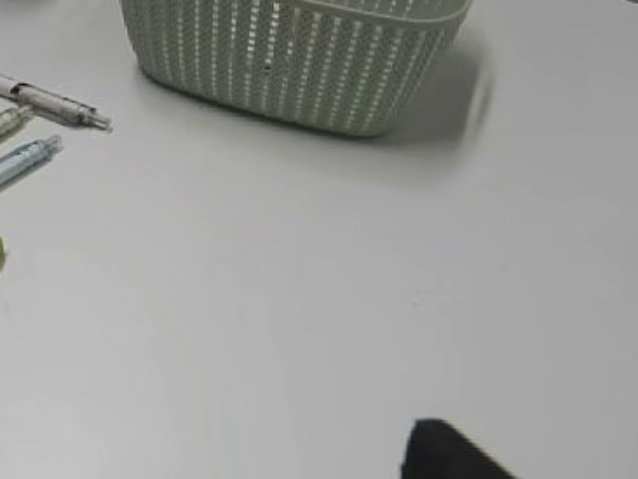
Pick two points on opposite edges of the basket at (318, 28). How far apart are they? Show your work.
True size ~ 18.8 cm
Edges: (128, 32), (455, 32)
Size in the image = 455 - 128 = 327 px
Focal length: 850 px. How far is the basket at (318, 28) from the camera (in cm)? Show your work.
Distance = focal length * true size / size in the image = 850 * 18.8 / 327 = 48.9 cm
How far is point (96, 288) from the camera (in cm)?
43.3
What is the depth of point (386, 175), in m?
0.50
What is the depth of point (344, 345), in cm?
41.9
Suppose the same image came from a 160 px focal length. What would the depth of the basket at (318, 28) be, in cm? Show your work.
Distance = focal length * true size / size in the image = 160 * 18.8 / 327 = 9.2 cm
